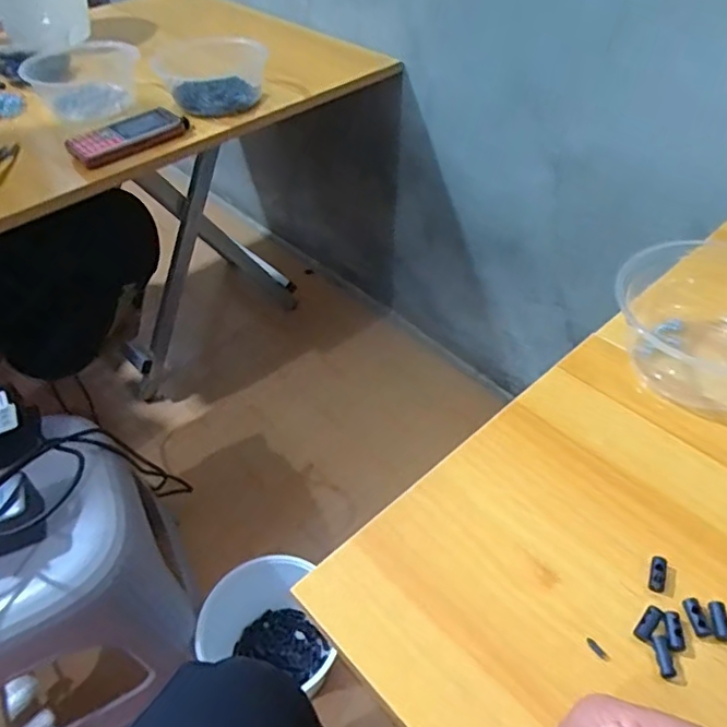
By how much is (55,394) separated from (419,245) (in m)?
0.604

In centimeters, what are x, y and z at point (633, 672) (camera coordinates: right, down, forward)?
(13.1, 15.0, 29.7)

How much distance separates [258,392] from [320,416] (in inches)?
4.72

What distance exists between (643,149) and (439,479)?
0.466 metres

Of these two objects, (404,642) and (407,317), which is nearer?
(404,642)

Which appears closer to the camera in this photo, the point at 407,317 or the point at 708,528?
the point at 708,528

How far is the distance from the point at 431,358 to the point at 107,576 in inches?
28.47

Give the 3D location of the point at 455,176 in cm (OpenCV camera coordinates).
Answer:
(13.0, -26.3, 86.0)

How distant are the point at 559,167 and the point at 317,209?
0.582 metres

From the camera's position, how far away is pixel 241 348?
1201mm

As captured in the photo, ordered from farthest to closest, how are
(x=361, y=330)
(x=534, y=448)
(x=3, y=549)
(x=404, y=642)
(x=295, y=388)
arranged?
(x=361, y=330), (x=295, y=388), (x=3, y=549), (x=534, y=448), (x=404, y=642)

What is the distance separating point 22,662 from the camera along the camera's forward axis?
533 millimetres

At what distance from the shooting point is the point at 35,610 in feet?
1.733

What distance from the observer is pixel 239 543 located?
927mm

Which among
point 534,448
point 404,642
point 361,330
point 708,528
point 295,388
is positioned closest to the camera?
point 404,642

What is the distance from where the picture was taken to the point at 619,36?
1.931 feet

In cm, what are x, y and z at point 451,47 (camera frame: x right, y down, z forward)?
(10.8, -38.9, 75.3)

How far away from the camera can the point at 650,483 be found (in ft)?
1.213

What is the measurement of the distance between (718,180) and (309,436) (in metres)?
0.708

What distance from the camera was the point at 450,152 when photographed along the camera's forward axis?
84.7 cm

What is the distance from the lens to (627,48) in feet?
1.939

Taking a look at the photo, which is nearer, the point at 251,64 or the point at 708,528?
the point at 708,528

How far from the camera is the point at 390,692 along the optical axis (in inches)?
11.71
